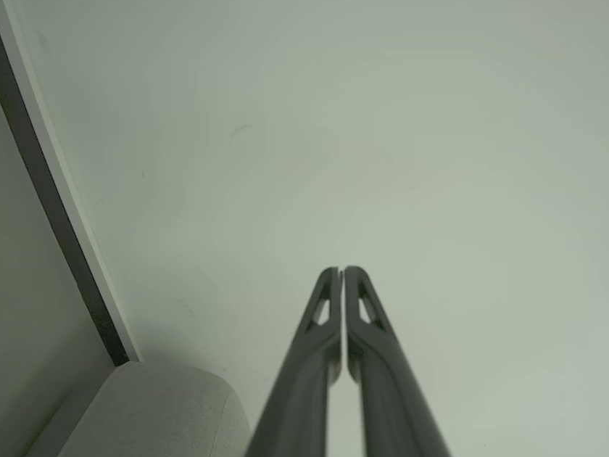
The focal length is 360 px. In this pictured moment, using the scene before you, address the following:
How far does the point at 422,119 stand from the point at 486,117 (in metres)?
0.099

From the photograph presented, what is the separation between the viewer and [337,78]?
53.0 cm

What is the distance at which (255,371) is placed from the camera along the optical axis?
0.833 m

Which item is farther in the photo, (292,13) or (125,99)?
(125,99)

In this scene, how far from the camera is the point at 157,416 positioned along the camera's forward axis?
0.581m

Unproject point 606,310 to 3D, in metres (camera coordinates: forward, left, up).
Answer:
(0.670, -0.633, -0.170)

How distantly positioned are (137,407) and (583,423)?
1.081 metres

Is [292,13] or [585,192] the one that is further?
[585,192]

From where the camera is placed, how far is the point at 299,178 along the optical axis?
60.5 cm

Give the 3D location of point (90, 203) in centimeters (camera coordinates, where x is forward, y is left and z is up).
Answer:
(65.8, 38.0, 4.4)

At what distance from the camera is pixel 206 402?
62.2cm

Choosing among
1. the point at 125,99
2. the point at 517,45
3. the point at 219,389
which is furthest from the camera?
the point at 219,389

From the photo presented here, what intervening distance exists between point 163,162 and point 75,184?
0.170 m

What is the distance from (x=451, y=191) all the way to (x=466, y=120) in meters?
0.118

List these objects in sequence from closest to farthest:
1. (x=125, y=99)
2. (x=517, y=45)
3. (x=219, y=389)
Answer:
(x=517, y=45) → (x=125, y=99) → (x=219, y=389)

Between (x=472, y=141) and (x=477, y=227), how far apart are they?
159 millimetres

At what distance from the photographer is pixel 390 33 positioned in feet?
1.631

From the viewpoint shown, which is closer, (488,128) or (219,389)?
(488,128)

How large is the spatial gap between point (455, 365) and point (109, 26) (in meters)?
0.903

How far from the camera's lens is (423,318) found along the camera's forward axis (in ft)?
2.372

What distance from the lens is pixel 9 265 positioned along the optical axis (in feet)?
1.919

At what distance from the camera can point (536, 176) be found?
56.8cm

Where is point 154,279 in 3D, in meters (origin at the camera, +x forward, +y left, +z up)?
(0.727, 0.300, -0.103)
